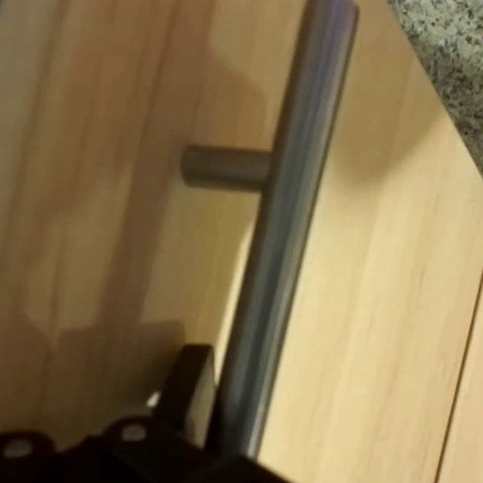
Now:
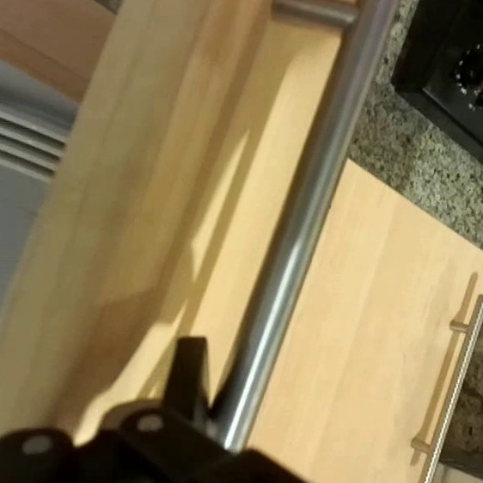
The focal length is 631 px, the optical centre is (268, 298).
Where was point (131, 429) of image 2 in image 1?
on the gripper
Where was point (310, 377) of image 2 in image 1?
out of view
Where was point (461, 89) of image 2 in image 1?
out of view
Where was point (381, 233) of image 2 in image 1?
out of view
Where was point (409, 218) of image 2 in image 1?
out of view
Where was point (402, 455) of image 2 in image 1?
out of view
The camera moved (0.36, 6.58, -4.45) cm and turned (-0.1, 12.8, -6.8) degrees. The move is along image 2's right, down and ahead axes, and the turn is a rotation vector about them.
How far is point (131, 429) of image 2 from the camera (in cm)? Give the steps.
Same point in image 1: it moves with the camera, so can't triangulate
Depth by eye ≈ 11.3 cm
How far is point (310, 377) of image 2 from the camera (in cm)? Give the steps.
Same point in image 1: out of view, so can't triangulate
Depth by eye ≈ 53.6 cm
